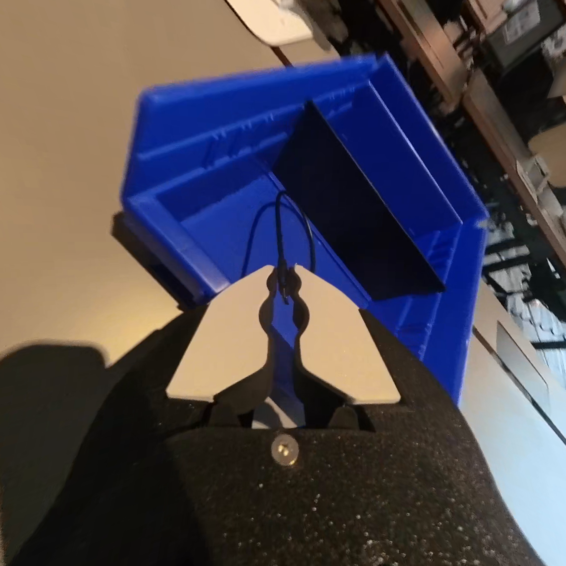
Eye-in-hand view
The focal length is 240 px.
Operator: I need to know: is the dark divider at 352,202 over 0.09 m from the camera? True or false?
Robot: True
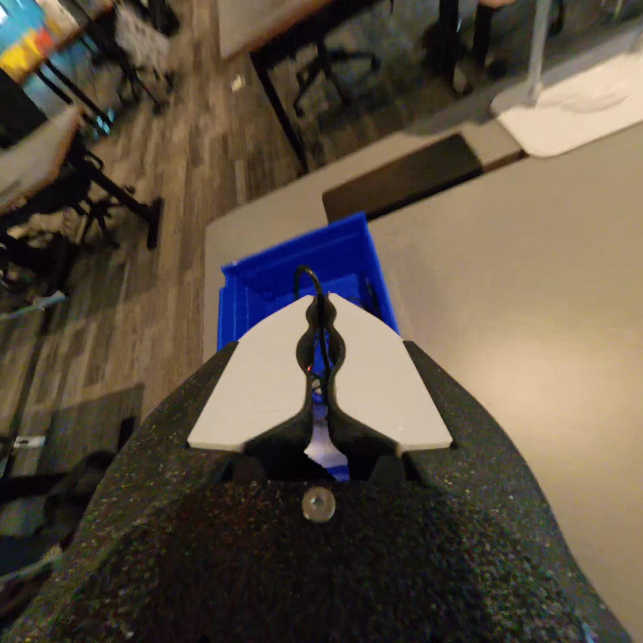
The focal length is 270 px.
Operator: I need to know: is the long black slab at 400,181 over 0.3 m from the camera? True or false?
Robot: True
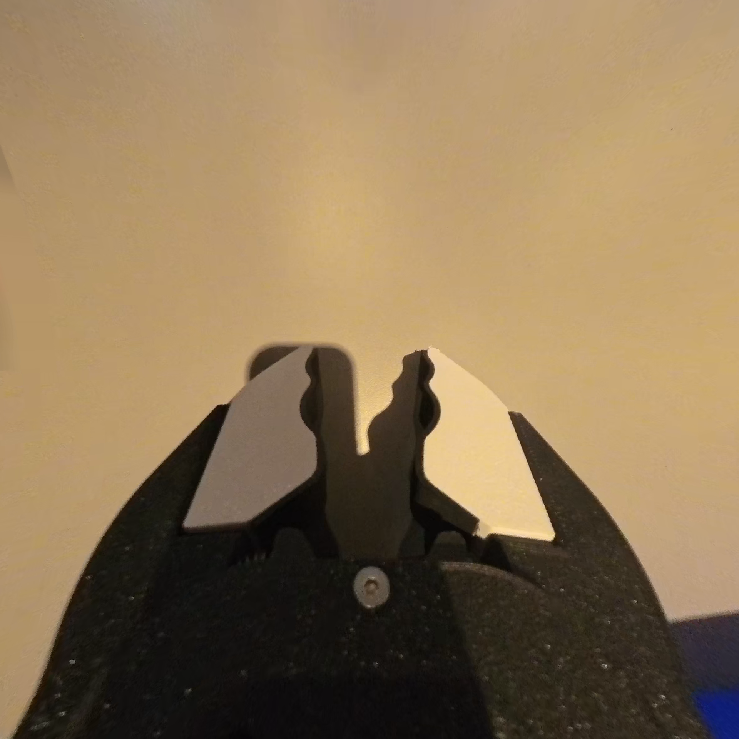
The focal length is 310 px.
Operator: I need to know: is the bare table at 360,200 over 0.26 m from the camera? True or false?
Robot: False
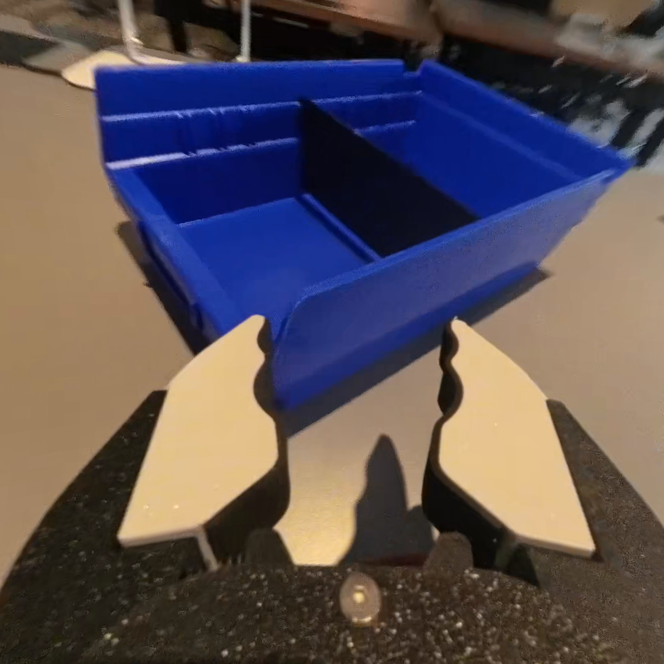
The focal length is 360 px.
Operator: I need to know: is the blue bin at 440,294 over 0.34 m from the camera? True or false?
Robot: False
